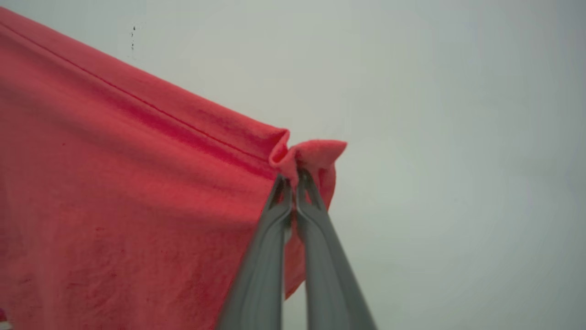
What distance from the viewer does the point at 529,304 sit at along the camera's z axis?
362 mm

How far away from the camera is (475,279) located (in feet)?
1.185

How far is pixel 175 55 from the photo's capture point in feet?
1.189

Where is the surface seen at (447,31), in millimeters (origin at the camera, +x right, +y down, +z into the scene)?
(241, -203, 339)

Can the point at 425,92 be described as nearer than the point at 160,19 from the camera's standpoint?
Yes

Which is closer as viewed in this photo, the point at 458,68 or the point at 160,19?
the point at 458,68

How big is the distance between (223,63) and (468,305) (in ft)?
1.899

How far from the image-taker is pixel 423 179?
342 mm

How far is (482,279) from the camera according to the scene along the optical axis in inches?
14.20

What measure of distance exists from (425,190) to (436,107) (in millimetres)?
126

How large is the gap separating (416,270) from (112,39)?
0.667m

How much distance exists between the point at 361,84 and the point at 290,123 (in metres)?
0.120

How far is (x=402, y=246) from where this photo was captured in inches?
14.23

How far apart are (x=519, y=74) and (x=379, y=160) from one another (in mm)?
262

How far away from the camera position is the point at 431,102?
0.325 meters

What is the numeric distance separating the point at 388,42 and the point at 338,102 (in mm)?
118

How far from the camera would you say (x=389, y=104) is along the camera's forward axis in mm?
331

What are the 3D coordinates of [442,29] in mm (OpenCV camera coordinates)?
(233, -208, 340)

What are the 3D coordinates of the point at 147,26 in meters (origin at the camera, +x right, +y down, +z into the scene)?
(-0.255, -0.241, 0.386)

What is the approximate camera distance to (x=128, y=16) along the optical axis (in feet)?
1.369
